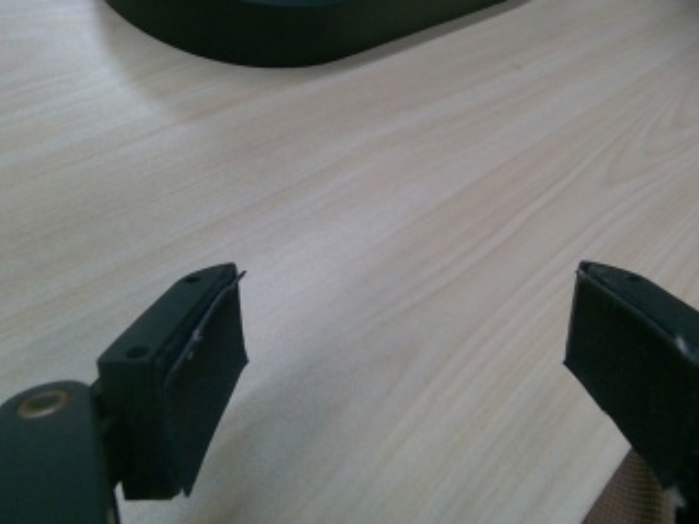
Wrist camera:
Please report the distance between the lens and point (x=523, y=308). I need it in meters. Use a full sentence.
The depth of point (x=523, y=308) is 0.173 m.
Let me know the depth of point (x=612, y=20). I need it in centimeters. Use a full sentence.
Point (x=612, y=20) is at a depth of 30.8 cm.
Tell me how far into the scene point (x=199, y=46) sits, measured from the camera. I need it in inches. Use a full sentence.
Seen from the camera, point (x=199, y=46) lies at a depth of 7.8 in.
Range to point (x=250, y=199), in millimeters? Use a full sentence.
Point (x=250, y=199) has a depth from the camera of 171 mm.
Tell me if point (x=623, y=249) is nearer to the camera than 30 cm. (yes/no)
Yes
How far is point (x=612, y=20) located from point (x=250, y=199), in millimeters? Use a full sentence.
A straight line from point (x=612, y=20) to point (x=250, y=199) would be 286 mm long.
